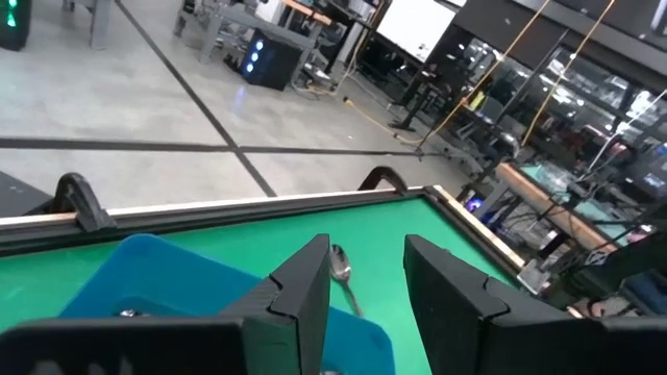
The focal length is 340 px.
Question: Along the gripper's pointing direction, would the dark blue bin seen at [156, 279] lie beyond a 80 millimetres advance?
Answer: yes

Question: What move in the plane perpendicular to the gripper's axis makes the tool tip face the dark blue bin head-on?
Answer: left 167 millimetres / down 117 millimetres

